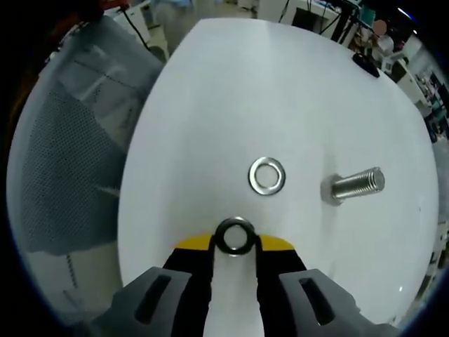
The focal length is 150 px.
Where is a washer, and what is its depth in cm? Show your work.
Position in the image: (265, 161)
Edge pixels: (248, 176), (285, 176)
Apparent size = 285 − 248 = 37 px
Actual size ≈ 3.4 cm
Distance from the camera = focal length × actual size ÷ apparent size = 150 × 3.4 ÷ 37 = 13.8 cm
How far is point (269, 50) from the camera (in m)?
0.180
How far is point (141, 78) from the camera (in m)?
0.159
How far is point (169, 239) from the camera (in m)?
0.120
